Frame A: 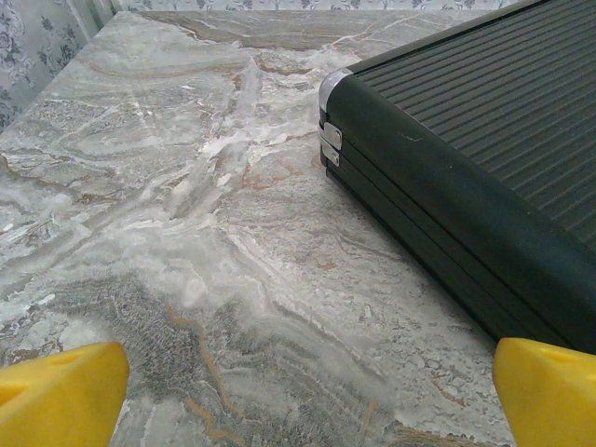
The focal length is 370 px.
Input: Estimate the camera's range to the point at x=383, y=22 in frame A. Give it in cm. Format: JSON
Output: {"estimate_cm": 34.2}
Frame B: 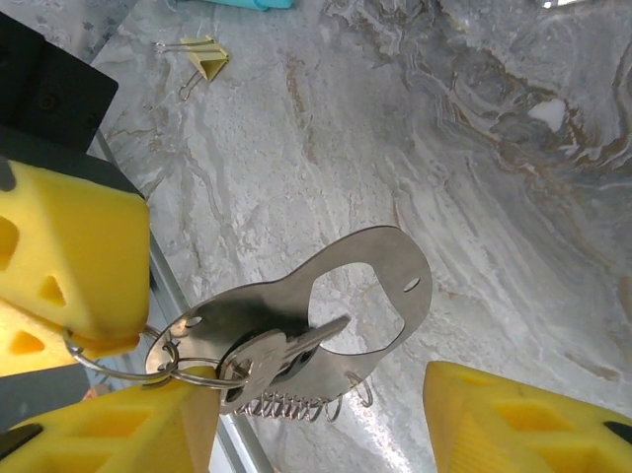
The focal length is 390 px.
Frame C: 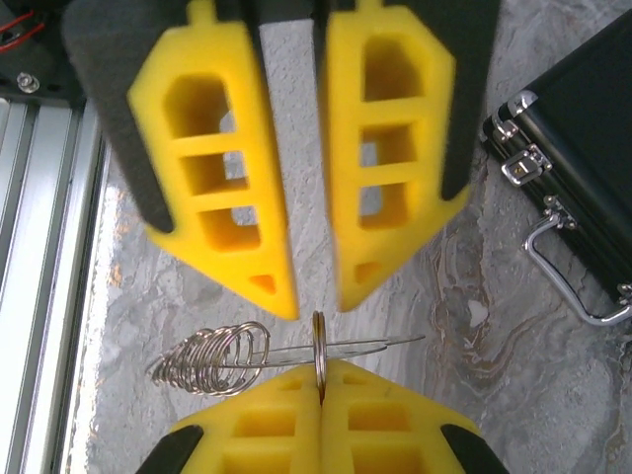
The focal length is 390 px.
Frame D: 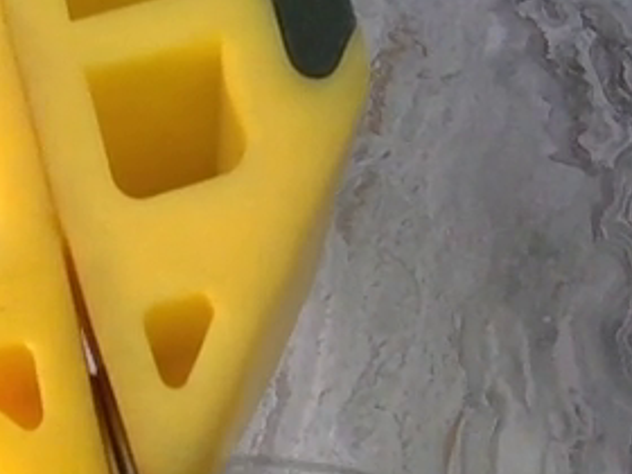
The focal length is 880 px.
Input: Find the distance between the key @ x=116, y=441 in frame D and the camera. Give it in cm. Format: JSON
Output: {"estimate_cm": 6.2}
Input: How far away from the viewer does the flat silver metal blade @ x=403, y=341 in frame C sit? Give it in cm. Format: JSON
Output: {"estimate_cm": 29.5}
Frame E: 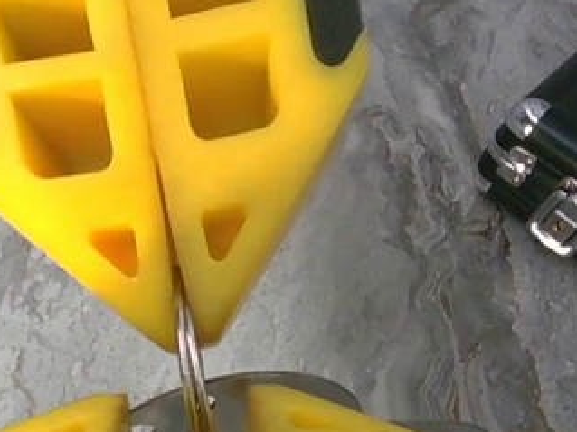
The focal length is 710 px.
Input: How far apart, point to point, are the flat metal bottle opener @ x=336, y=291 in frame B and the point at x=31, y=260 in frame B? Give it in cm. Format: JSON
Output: {"estimate_cm": 21.3}
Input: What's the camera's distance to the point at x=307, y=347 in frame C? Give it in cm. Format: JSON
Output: {"estimate_cm": 27.7}
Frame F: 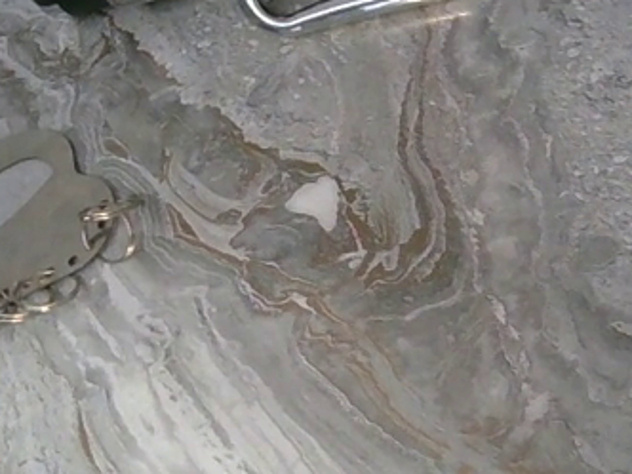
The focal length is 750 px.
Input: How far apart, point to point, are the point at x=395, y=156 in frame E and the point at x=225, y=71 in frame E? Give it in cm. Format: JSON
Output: {"estimate_cm": 33.5}
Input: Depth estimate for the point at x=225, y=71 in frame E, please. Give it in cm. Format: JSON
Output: {"estimate_cm": 8.1}
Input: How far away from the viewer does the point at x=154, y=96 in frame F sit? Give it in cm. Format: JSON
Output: {"estimate_cm": 31.3}
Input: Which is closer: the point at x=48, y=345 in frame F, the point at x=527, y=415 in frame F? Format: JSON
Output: {"estimate": "point at x=527, y=415 in frame F"}
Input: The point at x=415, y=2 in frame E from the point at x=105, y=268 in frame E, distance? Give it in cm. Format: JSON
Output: {"estimate_cm": 46.9}
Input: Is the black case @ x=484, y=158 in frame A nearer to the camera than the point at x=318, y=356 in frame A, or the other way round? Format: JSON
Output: {"estimate": "black case @ x=484, y=158 in frame A"}
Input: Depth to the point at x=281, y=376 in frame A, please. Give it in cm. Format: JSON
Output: {"estimate_cm": 15.0}
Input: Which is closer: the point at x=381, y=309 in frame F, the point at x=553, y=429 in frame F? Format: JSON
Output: {"estimate": "point at x=553, y=429 in frame F"}
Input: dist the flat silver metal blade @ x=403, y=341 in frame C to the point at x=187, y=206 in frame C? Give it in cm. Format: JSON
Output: {"estimate_cm": 25.6}
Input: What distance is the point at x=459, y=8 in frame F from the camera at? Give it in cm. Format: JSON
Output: {"estimate_cm": 27.8}
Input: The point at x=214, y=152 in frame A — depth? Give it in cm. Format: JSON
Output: {"estimate_cm": 23.9}
